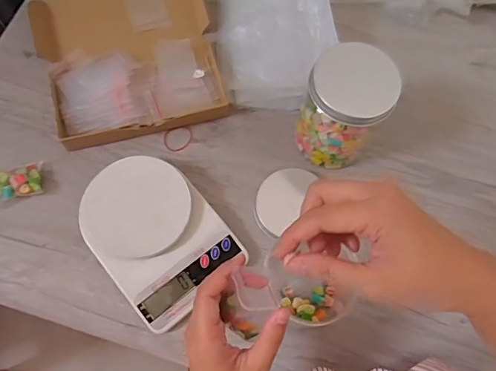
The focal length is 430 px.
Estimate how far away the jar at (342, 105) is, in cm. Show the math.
Opposite edges: (384, 51), (305, 156)
True size ≈ 14.4 cm
Apparent size = √((384 − 305)² + (156 − 51)²) = 131 px
Depth = focal length × true size ÷ apparent size = 430 × 14.4 ÷ 131 = 47.3 cm
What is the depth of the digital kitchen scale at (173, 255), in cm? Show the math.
Opposite edges: (91, 181), (193, 304)
True size ≈ 17.5 cm
Apparent size = √((193 − 91)² + (304 − 181)²) = 160 px
Depth = focal length × true size ÷ apparent size = 430 × 17.5 ÷ 160 = 47.0 cm
